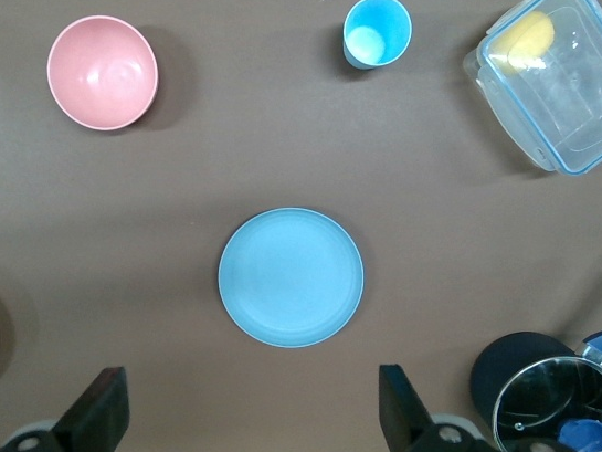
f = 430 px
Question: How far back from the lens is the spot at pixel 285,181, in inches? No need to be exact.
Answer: 23 inches

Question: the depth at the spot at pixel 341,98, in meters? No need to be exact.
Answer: 0.57 meters

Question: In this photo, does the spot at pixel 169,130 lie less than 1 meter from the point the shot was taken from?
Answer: yes

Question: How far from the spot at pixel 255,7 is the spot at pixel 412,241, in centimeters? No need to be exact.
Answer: 38 centimeters

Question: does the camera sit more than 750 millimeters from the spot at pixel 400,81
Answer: no

